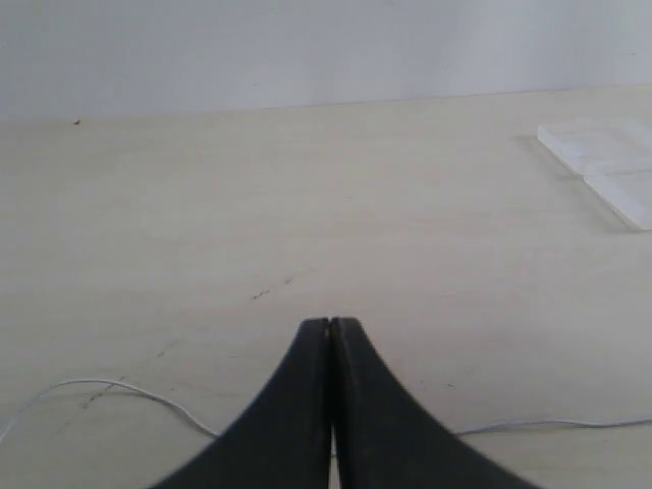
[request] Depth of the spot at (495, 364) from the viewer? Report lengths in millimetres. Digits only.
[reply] 322
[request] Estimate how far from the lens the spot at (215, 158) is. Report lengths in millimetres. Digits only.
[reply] 555
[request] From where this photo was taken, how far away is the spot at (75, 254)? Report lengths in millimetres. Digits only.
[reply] 424
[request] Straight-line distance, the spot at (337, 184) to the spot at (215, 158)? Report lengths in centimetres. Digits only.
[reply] 14.7
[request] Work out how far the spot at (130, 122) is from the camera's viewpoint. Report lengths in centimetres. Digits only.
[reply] 63.6
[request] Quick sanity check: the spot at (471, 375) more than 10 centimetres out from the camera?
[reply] Yes
